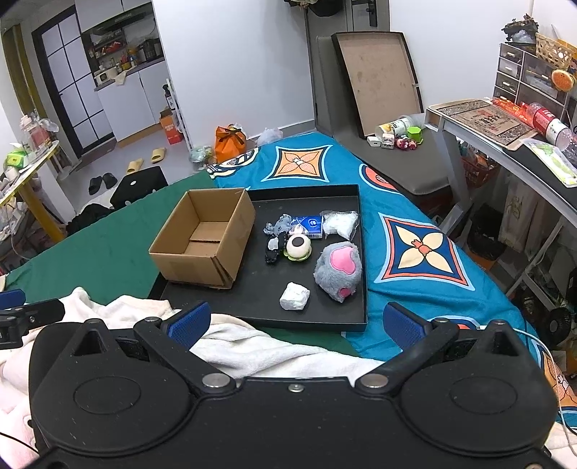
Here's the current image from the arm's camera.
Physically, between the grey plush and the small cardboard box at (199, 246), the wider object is the small cardboard box.
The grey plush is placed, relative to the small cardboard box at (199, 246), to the right in this shot.
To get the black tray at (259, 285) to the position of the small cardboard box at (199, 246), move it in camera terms 14.8 centimeters to the left, 7.0 centimeters up and 8.1 centimeters forward.
